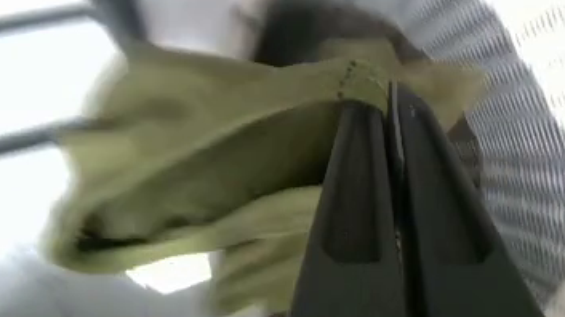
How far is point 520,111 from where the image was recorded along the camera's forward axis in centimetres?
51.4

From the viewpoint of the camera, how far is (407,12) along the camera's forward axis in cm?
56.3

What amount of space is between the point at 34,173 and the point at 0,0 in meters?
0.22

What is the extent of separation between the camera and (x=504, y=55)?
0.48m

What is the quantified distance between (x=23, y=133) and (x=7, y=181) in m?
0.06

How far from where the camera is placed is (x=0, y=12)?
67.2 centimetres

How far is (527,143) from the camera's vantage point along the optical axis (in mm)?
535

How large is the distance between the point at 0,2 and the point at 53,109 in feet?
0.48

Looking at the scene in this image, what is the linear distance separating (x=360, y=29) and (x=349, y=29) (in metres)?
0.01

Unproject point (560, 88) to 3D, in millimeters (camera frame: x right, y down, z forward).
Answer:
(254, -63, 443)

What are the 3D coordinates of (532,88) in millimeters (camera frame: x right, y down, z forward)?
(244, -68, 478)

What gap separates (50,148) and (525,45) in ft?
1.91

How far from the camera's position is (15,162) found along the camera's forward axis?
0.69 metres

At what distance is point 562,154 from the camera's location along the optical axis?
490 mm

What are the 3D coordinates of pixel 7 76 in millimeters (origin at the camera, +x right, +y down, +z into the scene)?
(-341, -105, 680)

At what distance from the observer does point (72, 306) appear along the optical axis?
71.4 centimetres

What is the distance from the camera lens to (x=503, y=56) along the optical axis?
1.600 feet
